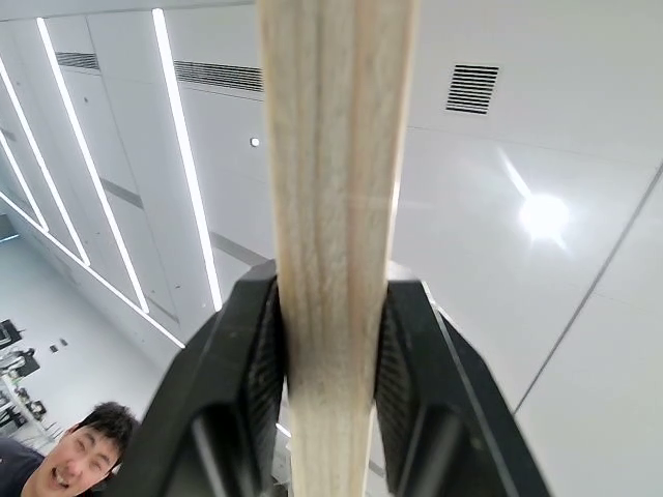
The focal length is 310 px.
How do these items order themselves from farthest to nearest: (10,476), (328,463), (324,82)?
(10,476) → (328,463) → (324,82)

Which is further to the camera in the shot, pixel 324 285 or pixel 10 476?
pixel 10 476

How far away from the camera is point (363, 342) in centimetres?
7.3

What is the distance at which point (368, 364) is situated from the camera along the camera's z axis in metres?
0.07

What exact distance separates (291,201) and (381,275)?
0.081ft

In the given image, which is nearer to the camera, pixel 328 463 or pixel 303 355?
pixel 303 355

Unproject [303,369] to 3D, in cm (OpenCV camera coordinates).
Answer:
(-0.7, 2.8, 7.9)

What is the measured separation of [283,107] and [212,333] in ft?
0.16

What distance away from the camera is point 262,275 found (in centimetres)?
7.9

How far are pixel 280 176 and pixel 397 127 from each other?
2.5 cm

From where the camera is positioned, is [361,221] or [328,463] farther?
[328,463]

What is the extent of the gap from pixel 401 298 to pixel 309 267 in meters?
0.02

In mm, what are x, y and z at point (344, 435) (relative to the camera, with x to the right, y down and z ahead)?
(4, 50, 88)

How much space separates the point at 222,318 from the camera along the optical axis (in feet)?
0.22

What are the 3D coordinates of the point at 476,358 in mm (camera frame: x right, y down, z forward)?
(29, 20, 62)

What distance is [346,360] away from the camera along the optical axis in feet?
0.25

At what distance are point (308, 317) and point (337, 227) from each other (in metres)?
0.02

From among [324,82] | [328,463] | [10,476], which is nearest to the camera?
[324,82]

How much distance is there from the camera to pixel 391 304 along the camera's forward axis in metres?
0.07

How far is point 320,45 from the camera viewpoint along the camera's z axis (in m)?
0.06

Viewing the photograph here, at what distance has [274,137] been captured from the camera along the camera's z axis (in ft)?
0.20

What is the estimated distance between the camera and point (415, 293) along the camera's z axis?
7.4 cm
